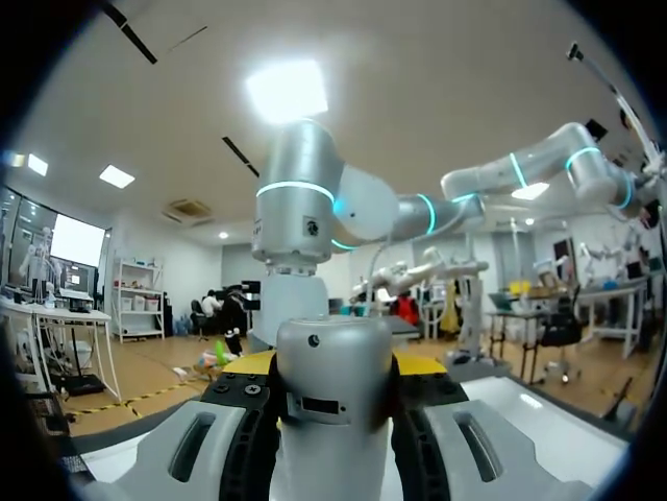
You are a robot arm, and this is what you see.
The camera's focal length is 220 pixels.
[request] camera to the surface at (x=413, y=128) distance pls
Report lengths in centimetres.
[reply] 198.8 cm.
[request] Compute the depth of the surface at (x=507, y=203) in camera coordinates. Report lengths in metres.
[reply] 3.384 m.
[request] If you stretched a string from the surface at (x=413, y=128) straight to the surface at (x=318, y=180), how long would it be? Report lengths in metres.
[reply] 2.324 m.
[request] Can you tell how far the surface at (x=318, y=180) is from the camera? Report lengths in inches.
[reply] 9.6 in.
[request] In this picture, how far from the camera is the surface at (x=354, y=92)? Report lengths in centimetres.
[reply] 155.9 cm.
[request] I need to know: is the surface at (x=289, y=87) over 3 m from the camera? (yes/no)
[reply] No.
